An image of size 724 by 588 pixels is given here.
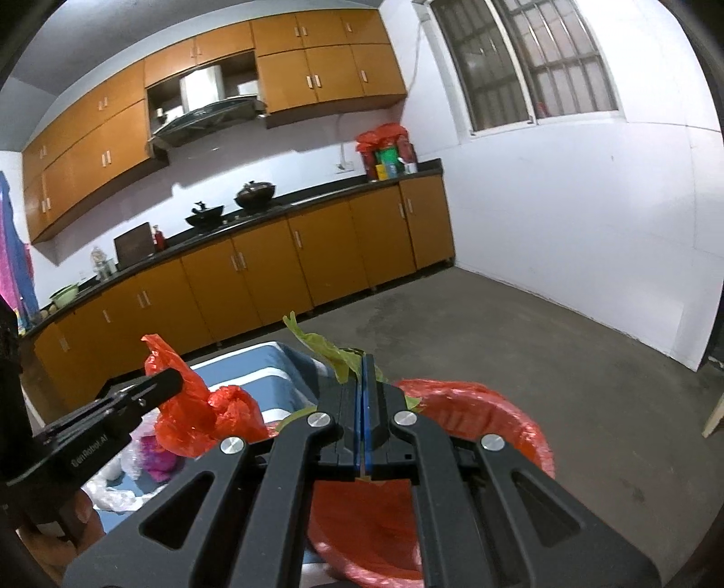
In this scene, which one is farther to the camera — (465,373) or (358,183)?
(358,183)

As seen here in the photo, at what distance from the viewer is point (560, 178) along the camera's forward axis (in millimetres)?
1012

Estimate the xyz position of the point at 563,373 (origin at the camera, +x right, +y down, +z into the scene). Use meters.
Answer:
(0.790, 0.314, 0.852)

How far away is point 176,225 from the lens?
1.886m

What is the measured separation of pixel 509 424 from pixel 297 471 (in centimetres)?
32.2

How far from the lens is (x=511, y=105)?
4.148 ft

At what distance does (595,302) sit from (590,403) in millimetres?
609

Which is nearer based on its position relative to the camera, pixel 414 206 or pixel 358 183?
pixel 414 206

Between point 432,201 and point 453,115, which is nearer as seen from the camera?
point 453,115

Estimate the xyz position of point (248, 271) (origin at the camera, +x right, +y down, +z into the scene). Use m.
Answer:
(-0.734, -0.146, 1.688)

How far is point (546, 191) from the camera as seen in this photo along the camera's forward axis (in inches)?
44.41

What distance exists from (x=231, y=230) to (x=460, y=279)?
5.236 ft

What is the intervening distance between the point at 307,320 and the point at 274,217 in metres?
0.736

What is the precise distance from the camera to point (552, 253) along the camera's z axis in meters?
1.232

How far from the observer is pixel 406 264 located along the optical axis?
2.043m

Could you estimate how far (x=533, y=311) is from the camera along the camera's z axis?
4.282 ft

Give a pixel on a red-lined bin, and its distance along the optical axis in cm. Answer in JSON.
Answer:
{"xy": [480, 407], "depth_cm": 32.2}

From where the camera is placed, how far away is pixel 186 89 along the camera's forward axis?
1.343 metres

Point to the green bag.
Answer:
[326, 351]
